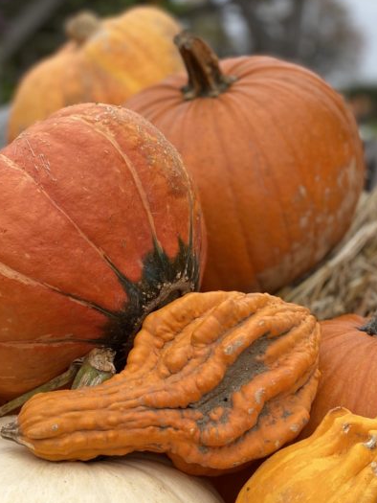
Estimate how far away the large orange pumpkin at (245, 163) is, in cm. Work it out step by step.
Opposite edges: (203, 41), (204, 288)
Physical size ~ 21.6 cm
Size in the image = sqrt((204 - 203)**2 + (288 - 41)**2) = 247 px
Focal length ~ 790 px
Distance = focal length * physical size / size in the image = 790 * 21.6 / 247 = 69.1 cm
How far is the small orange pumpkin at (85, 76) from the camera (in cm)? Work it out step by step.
Opposite edges: (17, 87), (178, 32)
Physical size ~ 20.7 cm
Size in the image = sqrt((178 - 17)**2 + (87 - 32)**2) = 170 px
Distance = focal length * physical size / size in the image = 790 * 20.7 / 170 = 96.2 cm
